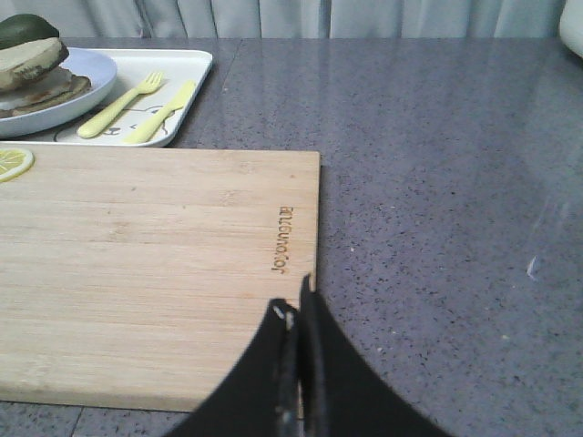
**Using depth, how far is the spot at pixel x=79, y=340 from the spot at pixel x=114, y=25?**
roughly 24.4 inches

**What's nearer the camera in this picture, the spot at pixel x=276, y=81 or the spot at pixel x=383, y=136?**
the spot at pixel x=383, y=136

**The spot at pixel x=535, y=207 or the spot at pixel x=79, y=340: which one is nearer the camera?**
the spot at pixel x=79, y=340

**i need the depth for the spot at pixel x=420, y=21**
roughly 27.1 inches

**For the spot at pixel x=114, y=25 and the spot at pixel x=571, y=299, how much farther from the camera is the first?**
roughly 17.2 inches

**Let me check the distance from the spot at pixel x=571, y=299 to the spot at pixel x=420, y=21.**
roughly 20.7 inches

